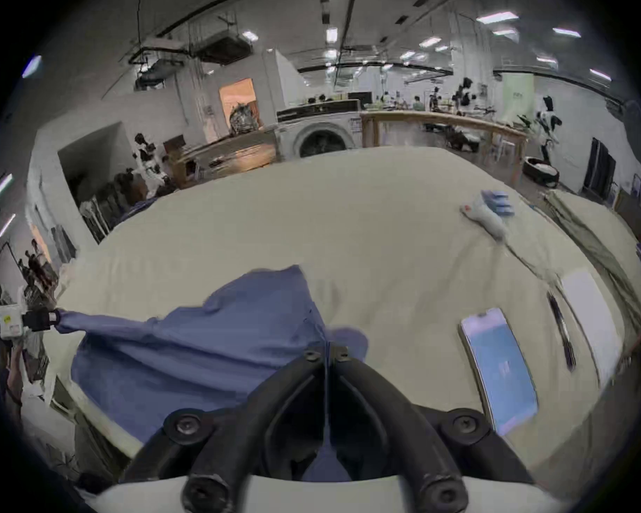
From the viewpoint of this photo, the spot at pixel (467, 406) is 13 cm away.
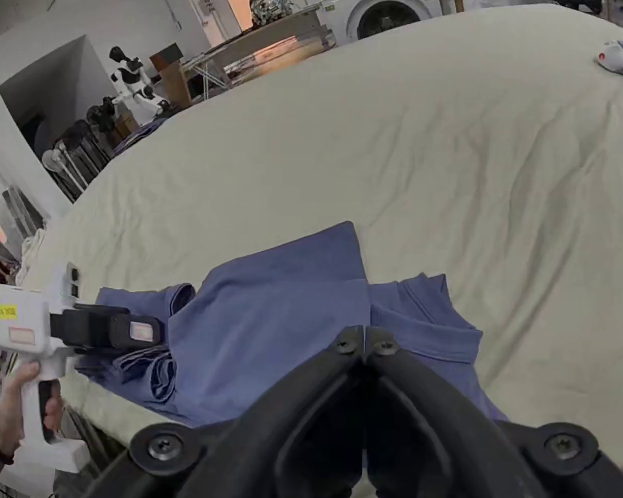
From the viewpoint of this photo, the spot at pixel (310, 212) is 32 cm away.
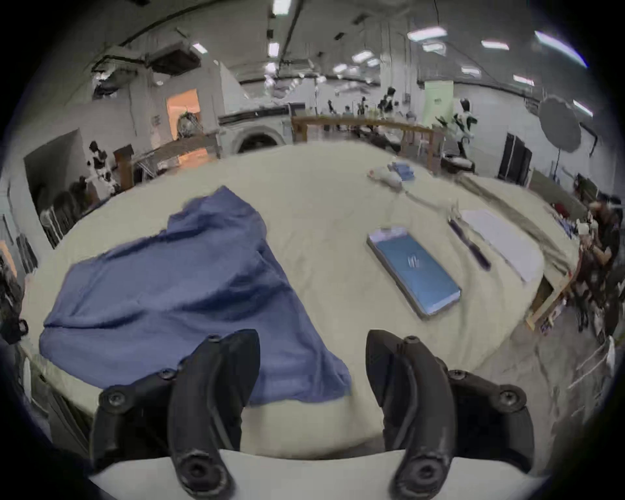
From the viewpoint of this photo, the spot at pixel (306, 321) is 18 cm away.
